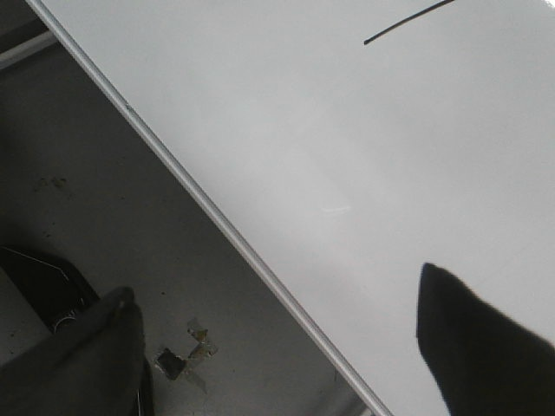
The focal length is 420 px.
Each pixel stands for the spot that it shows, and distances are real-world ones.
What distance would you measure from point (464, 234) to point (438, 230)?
0.061 feet

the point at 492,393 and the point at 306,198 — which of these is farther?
the point at 306,198

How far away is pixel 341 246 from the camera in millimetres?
382

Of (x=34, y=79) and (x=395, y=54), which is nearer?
(x=395, y=54)

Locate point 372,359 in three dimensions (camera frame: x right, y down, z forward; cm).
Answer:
(8.7, 15.2, 40.4)

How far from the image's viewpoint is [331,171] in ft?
1.189

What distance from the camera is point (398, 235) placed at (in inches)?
13.82

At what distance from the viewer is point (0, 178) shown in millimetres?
927

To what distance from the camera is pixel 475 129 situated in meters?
0.295

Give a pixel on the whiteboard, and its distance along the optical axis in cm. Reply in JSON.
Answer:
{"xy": [364, 173], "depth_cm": 34.8}

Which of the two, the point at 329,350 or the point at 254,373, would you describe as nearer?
the point at 329,350

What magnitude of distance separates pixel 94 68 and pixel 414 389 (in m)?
0.445

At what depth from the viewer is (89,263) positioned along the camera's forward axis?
0.939 meters

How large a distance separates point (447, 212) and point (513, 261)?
5.7 centimetres

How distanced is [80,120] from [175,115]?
2.116 ft

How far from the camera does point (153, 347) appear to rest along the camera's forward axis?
0.951 m

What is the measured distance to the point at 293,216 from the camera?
0.397 metres

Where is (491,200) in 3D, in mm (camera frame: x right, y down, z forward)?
(150, 1, 305)
